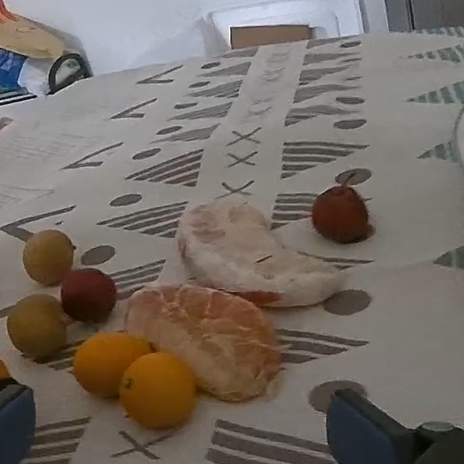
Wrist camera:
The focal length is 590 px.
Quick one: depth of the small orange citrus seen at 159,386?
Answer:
The photo places the small orange citrus seen at 159,386 at a depth of 18.9cm.
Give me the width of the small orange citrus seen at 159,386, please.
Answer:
In reality, the small orange citrus seen at 159,386 is 2.5cm wide.
